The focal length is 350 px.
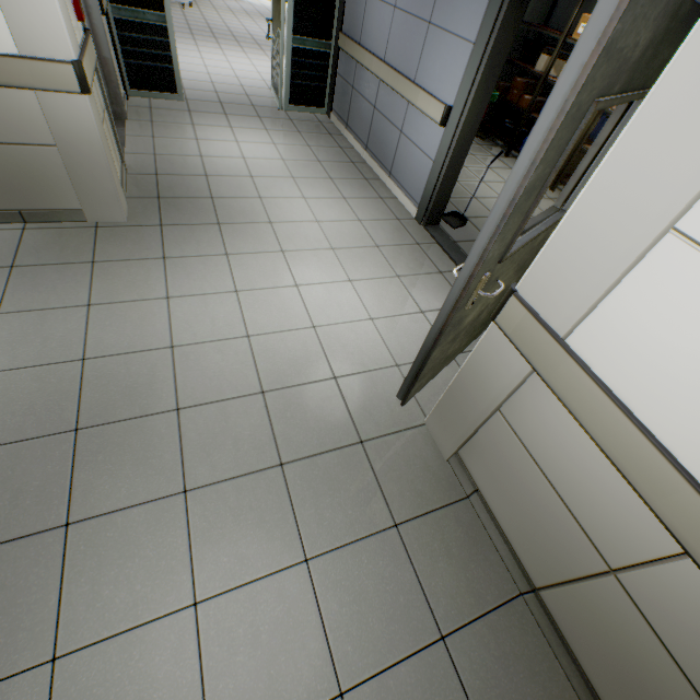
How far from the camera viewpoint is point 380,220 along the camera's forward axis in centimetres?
402

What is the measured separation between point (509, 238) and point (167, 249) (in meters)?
2.72

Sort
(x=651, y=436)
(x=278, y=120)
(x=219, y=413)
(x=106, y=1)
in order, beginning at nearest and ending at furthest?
(x=651, y=436) < (x=219, y=413) < (x=106, y=1) < (x=278, y=120)

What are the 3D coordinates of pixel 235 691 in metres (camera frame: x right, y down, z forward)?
(-0.45, 1.34, 1.37)

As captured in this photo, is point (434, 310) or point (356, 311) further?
point (434, 310)

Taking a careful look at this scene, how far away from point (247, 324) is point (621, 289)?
2219mm

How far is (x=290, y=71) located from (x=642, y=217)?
621cm

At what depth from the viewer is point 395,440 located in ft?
7.27

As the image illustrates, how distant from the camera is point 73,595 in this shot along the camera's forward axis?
1466 mm

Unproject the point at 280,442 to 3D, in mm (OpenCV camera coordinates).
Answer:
(-410, 546, 2068)

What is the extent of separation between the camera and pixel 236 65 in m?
7.10

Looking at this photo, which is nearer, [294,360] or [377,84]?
[294,360]

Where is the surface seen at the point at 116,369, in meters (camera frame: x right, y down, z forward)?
(-1.46, 0.12, 2.18)

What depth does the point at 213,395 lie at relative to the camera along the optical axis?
2188 millimetres

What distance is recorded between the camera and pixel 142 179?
3.65 m

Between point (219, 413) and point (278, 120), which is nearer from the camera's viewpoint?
point (219, 413)

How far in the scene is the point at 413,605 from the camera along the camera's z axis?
1.66 m

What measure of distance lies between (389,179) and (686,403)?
4.29m

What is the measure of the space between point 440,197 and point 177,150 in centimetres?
318

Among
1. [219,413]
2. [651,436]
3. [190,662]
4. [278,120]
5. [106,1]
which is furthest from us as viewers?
[278,120]

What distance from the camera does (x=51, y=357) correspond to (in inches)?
84.8

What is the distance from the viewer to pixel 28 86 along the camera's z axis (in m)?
2.29

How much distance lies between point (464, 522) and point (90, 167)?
12.1 ft
